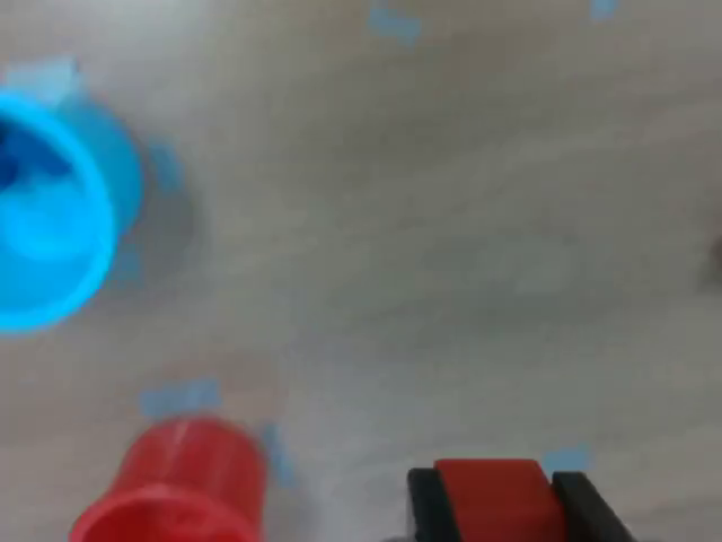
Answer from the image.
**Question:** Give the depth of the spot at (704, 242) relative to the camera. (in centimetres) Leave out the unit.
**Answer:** 35.3

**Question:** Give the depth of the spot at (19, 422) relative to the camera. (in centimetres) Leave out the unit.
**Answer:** 38.1

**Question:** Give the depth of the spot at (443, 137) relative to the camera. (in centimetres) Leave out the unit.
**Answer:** 32.9

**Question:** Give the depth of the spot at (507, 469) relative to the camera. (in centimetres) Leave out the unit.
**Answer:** 16.2

